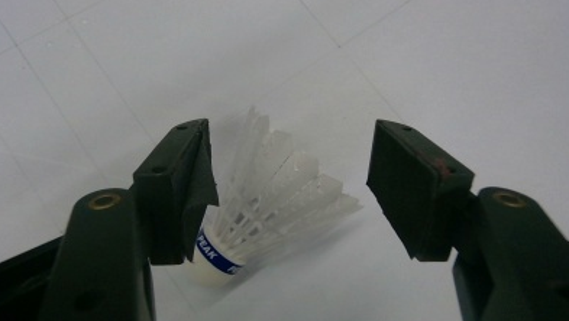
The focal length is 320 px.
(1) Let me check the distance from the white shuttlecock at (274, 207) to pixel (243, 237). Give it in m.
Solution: 0.02 m
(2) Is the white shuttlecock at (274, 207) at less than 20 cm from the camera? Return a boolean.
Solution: true
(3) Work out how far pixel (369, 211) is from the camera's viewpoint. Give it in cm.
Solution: 17 cm
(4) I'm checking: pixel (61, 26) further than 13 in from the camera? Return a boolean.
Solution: false
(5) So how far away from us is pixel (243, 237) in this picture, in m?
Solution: 0.13 m
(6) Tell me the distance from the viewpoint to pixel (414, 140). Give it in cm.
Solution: 10 cm
